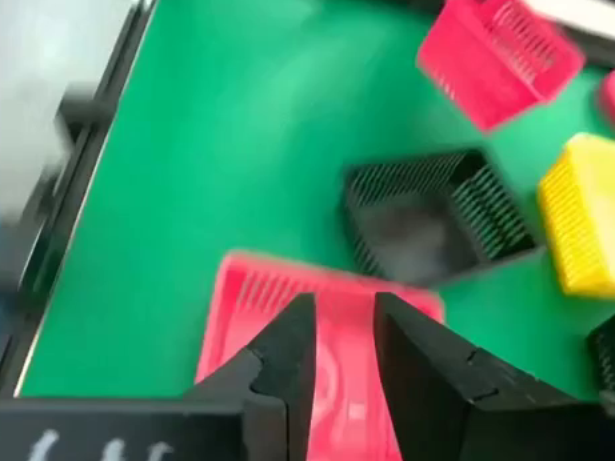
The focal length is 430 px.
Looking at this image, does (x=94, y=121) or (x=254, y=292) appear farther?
(x=94, y=121)

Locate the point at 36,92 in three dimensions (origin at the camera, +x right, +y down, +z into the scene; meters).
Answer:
(-0.825, -0.420, 1.299)

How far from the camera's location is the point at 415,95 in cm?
47.9

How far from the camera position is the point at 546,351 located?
1.207 ft

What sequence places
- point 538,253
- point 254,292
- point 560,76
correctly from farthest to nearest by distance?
point 560,76, point 538,253, point 254,292

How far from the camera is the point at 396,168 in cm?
36.4

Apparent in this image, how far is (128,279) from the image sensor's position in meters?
0.30

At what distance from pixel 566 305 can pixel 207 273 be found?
325 mm

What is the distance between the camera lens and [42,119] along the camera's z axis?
1.26 meters

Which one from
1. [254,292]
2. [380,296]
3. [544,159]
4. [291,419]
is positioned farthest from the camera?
[544,159]

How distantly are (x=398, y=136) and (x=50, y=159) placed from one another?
1122 mm

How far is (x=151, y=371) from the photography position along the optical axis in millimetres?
277

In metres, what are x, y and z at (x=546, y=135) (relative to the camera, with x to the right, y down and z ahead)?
(0.280, -0.112, 0.507)

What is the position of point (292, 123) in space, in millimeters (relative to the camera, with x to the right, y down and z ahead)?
(-14, -102, 412)

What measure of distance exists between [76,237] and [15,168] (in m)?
1.08

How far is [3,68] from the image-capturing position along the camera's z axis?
1308 millimetres

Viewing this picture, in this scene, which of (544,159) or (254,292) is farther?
(544,159)

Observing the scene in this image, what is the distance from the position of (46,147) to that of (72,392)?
3.865 feet

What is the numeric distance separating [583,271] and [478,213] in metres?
0.10

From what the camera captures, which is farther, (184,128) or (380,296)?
(184,128)

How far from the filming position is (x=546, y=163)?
0.48m

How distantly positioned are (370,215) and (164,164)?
0.18 m

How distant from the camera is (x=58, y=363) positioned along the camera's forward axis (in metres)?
0.27
